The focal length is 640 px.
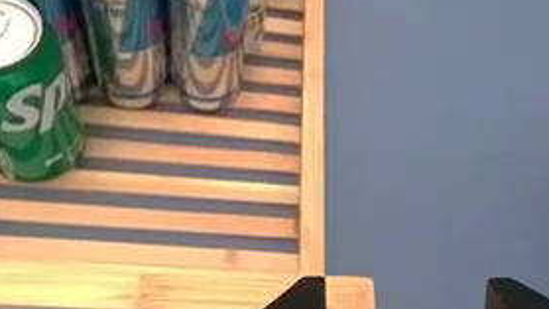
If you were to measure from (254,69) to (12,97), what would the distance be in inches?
8.15

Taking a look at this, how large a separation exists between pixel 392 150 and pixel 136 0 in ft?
0.729

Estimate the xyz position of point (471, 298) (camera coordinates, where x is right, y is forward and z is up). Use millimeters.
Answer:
(144, 446, -105)

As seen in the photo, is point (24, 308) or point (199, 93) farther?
point (199, 93)

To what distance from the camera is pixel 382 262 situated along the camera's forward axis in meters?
0.455

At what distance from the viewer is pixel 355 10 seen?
1.895 feet

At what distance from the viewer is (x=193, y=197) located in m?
0.464

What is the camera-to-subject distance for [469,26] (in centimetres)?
58.4

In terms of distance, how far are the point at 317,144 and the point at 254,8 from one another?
11.1 centimetres

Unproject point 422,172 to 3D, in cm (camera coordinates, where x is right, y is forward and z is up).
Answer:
(11.8, 49.7, -1.4)

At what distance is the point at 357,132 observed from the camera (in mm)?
510

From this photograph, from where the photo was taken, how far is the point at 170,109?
501 mm

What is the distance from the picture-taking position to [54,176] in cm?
45.0

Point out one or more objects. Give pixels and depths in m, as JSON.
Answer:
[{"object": "green Sprite can", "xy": [8, 81], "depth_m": 0.363}]

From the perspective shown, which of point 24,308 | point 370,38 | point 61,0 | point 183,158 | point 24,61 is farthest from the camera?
point 370,38

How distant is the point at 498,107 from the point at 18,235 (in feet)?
1.271

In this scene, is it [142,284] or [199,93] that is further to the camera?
[199,93]

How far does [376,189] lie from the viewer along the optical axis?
19.08 inches
